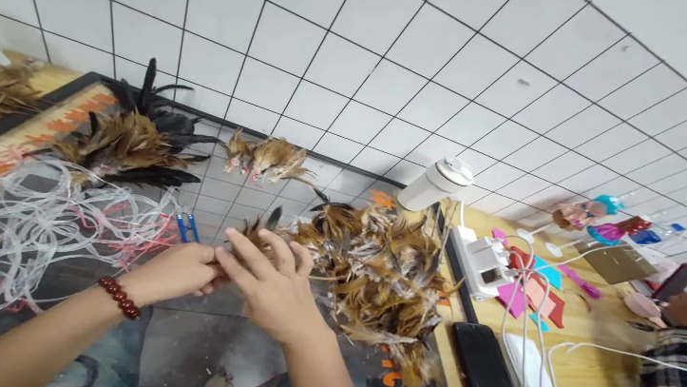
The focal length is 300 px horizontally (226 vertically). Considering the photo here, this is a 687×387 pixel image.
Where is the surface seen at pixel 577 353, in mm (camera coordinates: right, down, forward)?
(474, 431, 608)

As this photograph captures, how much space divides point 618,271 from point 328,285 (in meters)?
1.03

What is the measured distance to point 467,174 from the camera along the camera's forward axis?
63.5 cm

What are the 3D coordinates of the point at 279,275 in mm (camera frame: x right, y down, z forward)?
(-67, 113, 300)

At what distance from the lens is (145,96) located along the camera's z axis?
39.8cm

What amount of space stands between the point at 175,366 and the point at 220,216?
626mm

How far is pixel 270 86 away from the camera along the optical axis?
0.56 metres

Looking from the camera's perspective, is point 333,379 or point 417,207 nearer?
point 333,379

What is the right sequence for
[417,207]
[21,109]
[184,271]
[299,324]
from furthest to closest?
[417,207], [21,109], [299,324], [184,271]

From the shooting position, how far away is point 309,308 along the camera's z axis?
0.30 meters

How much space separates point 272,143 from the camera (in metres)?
0.55

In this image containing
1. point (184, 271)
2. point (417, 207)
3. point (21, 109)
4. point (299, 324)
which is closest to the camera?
point (184, 271)

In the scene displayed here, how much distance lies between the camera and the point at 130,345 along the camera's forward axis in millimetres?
436

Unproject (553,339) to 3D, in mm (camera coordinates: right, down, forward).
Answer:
(432, 402, 619)

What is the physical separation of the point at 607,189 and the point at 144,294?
1.07 metres

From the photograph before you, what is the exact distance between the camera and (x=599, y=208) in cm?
78.7

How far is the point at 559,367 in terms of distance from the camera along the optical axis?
1.894 ft

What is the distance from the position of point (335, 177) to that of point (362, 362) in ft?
1.70

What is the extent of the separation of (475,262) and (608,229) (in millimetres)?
474

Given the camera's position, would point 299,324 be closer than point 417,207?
Yes

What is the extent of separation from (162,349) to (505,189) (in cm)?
120.1

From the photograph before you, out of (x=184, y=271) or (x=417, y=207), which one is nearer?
(x=184, y=271)

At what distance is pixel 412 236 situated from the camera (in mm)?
456
